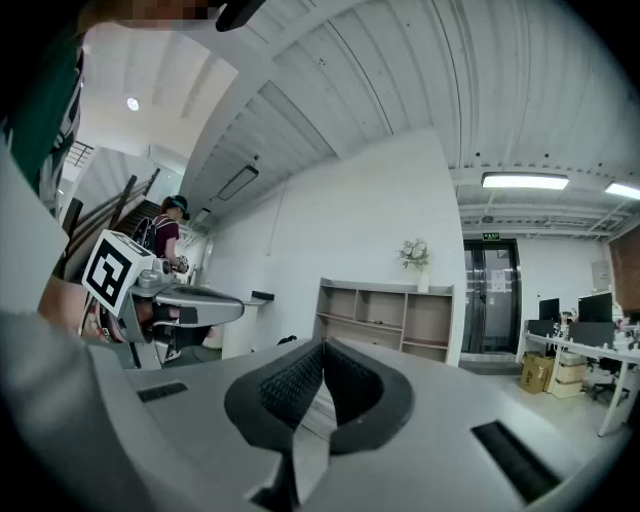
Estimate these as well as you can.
point (364, 258) distance to camera: 1.16 metres.
point (194, 231) range from camera: 4.24 metres.
point (428, 275) observed depth: 0.86 metres.
point (391, 251) ↔ point (198, 170) distance: 3.09 metres.
point (247, 217) camera depth: 2.69 metres.
sensor-to-point (198, 170) distance: 2.05 metres.
farther item, point (270, 222) vs point (391, 251): Point (270, 222).
